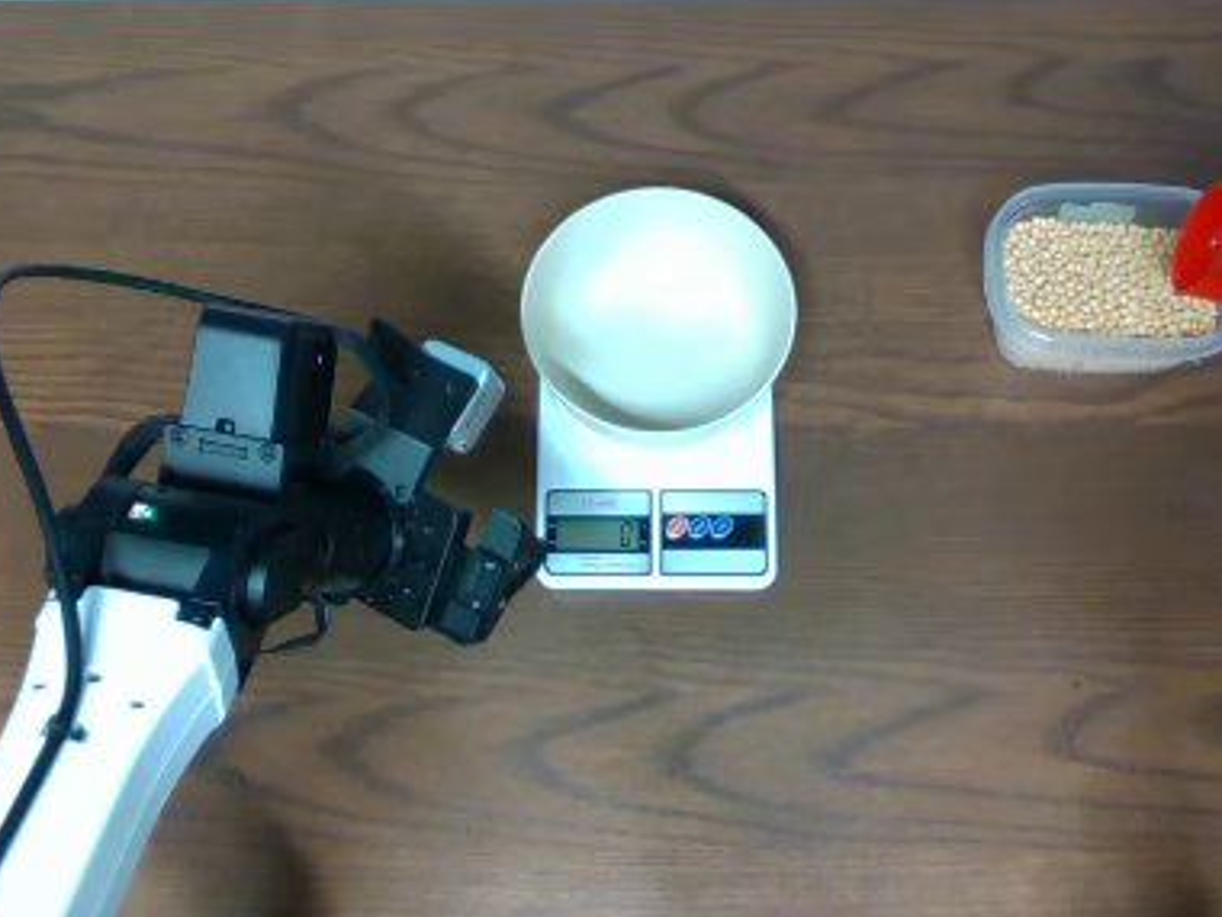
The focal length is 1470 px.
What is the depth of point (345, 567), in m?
0.661
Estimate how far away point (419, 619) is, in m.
0.692
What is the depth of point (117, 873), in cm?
48.5
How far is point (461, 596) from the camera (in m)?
0.704
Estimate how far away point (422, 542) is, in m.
0.689
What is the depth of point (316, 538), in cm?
63.6
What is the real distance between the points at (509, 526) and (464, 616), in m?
0.049
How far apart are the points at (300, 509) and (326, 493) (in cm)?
2.3
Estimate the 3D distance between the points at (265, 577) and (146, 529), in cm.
4.6
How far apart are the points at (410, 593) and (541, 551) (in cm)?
9.1
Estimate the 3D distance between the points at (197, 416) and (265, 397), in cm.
2.9
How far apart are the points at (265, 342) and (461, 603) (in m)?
0.178
